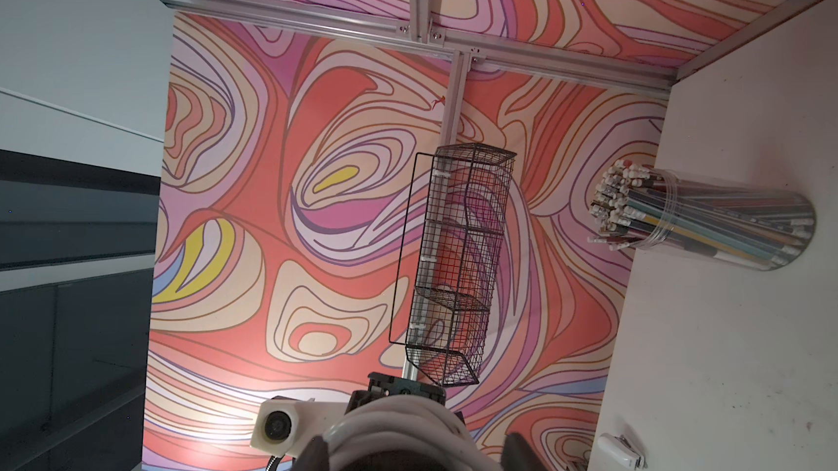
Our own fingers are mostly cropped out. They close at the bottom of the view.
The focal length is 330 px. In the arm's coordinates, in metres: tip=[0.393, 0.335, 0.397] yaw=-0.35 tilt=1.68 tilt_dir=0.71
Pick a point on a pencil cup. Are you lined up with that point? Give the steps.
Pencil cup: pixel (703, 226)
Spot straight below the gripper: right of the picture
Offset right in the picture ≈ 0.167 m (as if seen from straight overhead; perspective puts the point's pixel left of the landing spot)
Offset up in the picture ≈ 0.240 m
Picture right, in the arm's axes = (cos(yaw), sin(yaw)) = (cos(-0.35), sin(-0.35)) = (0.939, -0.343)
Picture up, in the arm's axes = (-sin(yaw), cos(yaw)) = (0.343, 0.939)
Move = offset right × picture right + offset up × picture up = 0.167 × (0.939, -0.343) + 0.240 × (0.343, 0.939) = (0.239, 0.168) m
Goal = tip + move = (0.393, 0.335) + (0.239, 0.168) = (0.632, 0.503) m
Distance to move = √(0.239² + 0.168²) = 0.292 m
Lined up (within 0.02 m)? 0.292 ≥ 0.02, so no
